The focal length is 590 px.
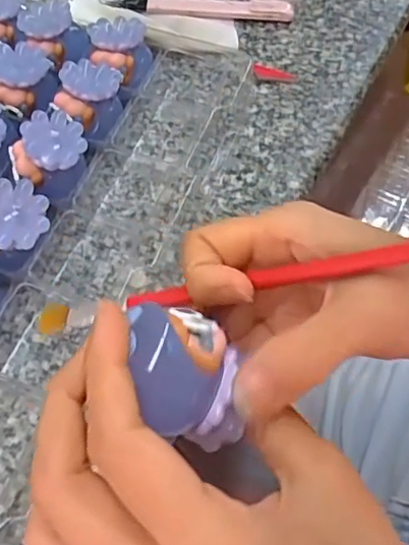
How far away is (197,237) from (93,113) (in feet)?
0.493

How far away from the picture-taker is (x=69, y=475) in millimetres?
181

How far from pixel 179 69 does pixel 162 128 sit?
5.7 centimetres

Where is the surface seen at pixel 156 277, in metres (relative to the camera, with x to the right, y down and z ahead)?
(-0.027, 0.001, 0.336)

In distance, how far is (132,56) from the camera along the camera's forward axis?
368mm

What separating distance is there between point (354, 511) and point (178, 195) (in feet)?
0.701

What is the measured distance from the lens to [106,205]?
0.358 meters

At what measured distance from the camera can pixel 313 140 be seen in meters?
0.382

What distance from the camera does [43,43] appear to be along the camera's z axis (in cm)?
37.0

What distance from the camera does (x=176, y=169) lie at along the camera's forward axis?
371 mm

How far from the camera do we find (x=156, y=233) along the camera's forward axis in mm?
349

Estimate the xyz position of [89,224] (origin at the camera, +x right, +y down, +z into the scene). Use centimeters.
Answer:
(-6.8, -3.0, 35.0)

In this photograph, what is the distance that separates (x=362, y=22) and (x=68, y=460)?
39.0 cm

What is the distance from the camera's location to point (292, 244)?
9.05 inches

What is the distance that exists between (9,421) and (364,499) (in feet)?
0.579

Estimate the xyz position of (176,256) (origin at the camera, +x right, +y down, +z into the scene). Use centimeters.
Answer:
(-1.6, -1.0, 34.2)

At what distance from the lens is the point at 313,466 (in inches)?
7.92
